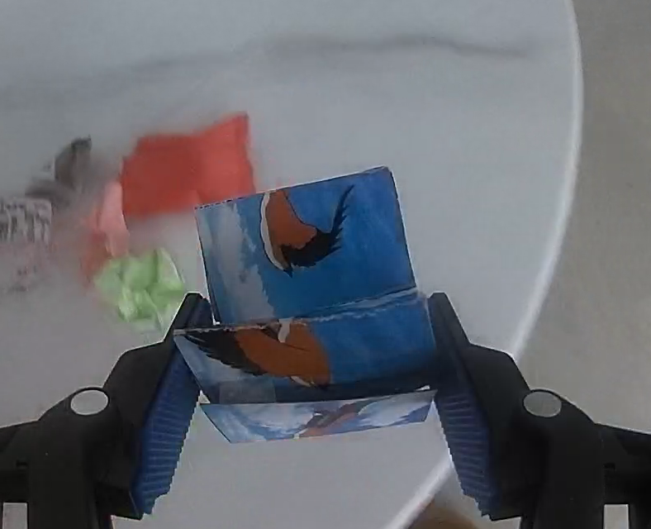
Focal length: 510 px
Prompt: camera distance: the orange wrapper seen at (192, 164) less than the blue bird-print carton seen at (308, 280)?
Response: no

Prompt: camera distance: pixel (499, 231) less than pixel (355, 12)?
Response: yes

Prompt: camera distance: pixel (56, 152) less than pixel (311, 470)?
Response: no

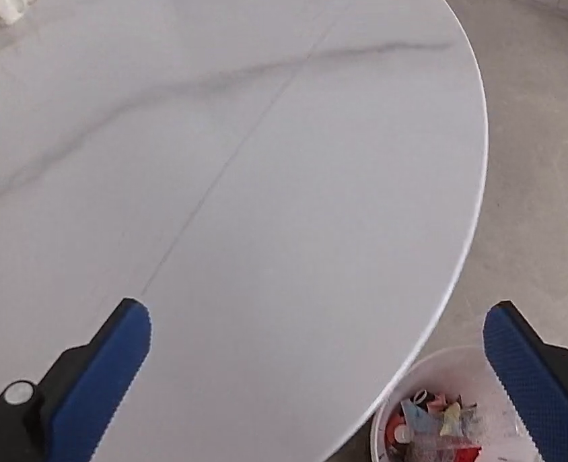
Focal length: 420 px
Prompt: camera distance: the round white marble table seen at (188, 135) less than pixel (320, 3)?
Response: yes

Prompt: camera distance: pixel (540, 93) less than pixel (243, 238)?
Response: no

Prompt: camera distance: pixel (108, 267) less than pixel (211, 448)?
Response: no

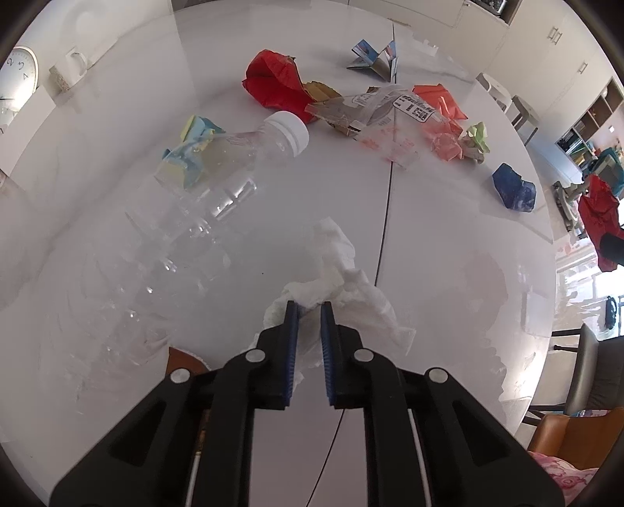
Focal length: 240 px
Prompt: camera distance: the crumpled white tissue seen at (343, 273) less than the round white table seen at (449, 234)?
Response: yes

Prompt: camera distance: pixel (367, 79) less than pixel (501, 206)?
Response: no

Prompt: camera distance: pixel (282, 339) less than pixel (123, 219)?
Response: yes

